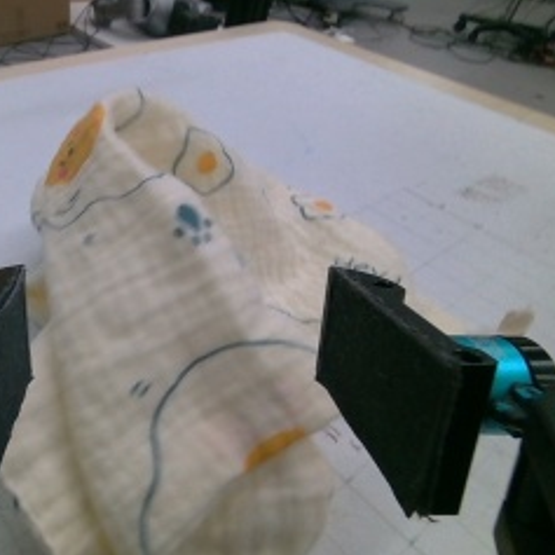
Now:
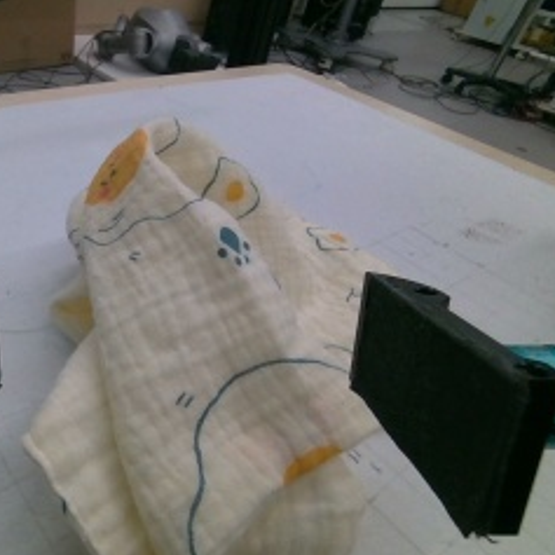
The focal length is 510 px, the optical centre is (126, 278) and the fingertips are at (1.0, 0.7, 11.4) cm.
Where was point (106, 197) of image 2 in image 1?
[64, 178]
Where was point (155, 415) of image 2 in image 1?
[110, 406]
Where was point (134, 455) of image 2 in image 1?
[88, 448]
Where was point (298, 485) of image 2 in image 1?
[261, 471]
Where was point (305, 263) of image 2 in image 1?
[288, 234]
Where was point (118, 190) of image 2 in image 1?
[75, 170]
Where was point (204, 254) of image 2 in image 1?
[161, 234]
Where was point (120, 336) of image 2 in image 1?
[74, 324]
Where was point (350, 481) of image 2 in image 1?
[318, 464]
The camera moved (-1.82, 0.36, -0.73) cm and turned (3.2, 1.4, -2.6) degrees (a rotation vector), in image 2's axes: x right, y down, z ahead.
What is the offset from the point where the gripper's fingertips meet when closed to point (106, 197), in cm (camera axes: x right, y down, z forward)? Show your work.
Same point in image 1: (64, 178)
Lens distortion: small
With the camera's turn undone = (64, 178) rotated by (-3.2, -1.4, 2.6) degrees = (56, 204)
Parallax in x = 56 - 106 = -50 px
Pixels from centre = 56 - 126 = -70 px
Depth = (focal length * move right - pixels from centre * move ahead) / parallax = (510 * (-1.82) - (-70) * (-0.73)) / (-50) = (-928.2 - 51.1) / (-50) = -979.3 / (-50) = 19.6 cm
Right of the camera = (x - centre x) * depth / focal length = (106 - 126) * 19.6 / 510 = -0.8 cm
Down from the camera = (y - centre y) * depth / focal length = (197 - 278) * 19.6 / 510 = -3.1 cm
From the fingertips = (right, down, depth) - fingertips = (-0.8, -3.1, 19.6) - (1.0, 0.7, 11.4) = (-1.8, -3.8, 8.2) cm
Is that point where the fingertips would close? no
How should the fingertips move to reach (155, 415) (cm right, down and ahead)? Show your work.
Same point in image 1: (110, 406)
Lens distortion: small
With the camera's turn undone = (110, 406) rotated by (-3.2, -1.4, 2.6) degrees = (91, 436)
Parallax in x = 91 - 155 = -64 px
Pixels from centre = 91 - 126 = -35 px
Depth = (focal length * move right - pixels from centre * move ahead) / parallax = (510 * (-1.82) - (-35) * (-0.73)) / (-64) = (-928.2 - 25.55) / (-64) = -953.75 / (-64) = 14.9 cm
Right of the camera = (x - centre x) * depth / focal length = (155 - 126) * 14.9 / 510 = 0.8 cm
Down from the camera = (y - centre y) * depth / focal length = (415 - 278) * 14.9 / 510 = 4.0 cm
From the fingertips = (right, down, depth) - fingertips = (0.8, 4.0, 14.9) - (1.0, 0.7, 11.4) = (-0.2, 3.3, 3.5) cm
Is that point where the fingertips would close? no
